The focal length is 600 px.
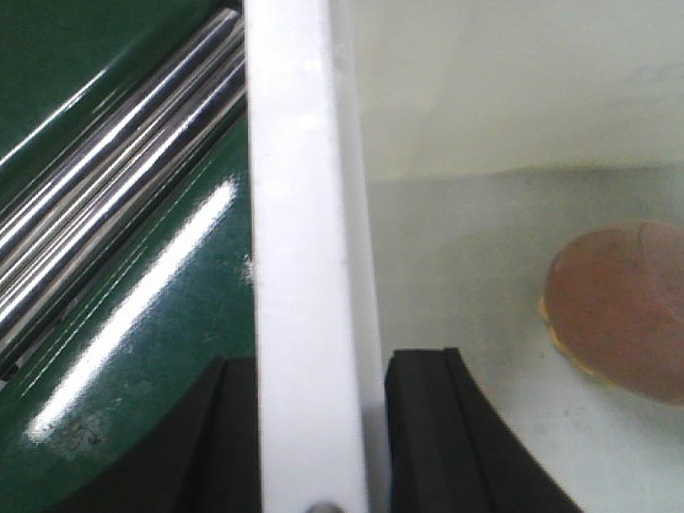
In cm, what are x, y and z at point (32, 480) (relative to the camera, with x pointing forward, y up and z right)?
(35.4, -12.9, -17.8)

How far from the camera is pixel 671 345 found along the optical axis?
0.251 m

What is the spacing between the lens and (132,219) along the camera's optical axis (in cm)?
43.2

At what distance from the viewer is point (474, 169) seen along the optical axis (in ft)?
1.118

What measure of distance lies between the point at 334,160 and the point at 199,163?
0.373 meters

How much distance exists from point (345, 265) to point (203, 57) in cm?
44.5

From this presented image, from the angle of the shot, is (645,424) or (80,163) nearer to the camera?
(645,424)

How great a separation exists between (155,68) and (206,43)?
4.7 centimetres

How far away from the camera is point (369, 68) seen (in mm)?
231

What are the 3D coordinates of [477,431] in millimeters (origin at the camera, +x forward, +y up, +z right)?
(89, -25, 19)

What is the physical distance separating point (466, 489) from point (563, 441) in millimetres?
251

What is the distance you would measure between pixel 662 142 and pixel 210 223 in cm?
28.3

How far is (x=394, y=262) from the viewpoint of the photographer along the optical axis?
1.105 feet

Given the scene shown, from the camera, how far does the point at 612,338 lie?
268mm

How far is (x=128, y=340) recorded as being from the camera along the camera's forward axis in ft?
1.280

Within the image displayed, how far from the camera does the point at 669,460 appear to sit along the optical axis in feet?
0.993

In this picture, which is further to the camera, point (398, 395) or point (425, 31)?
point (425, 31)

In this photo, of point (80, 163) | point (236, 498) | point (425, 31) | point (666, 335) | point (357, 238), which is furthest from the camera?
point (80, 163)

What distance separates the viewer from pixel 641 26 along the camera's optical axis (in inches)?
8.93

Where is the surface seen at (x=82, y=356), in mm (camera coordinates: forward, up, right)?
(385, -63, -163)

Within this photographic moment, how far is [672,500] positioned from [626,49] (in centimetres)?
20.9

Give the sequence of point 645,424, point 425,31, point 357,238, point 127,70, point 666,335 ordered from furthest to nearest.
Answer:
point 127,70 → point 645,424 → point 666,335 → point 425,31 → point 357,238
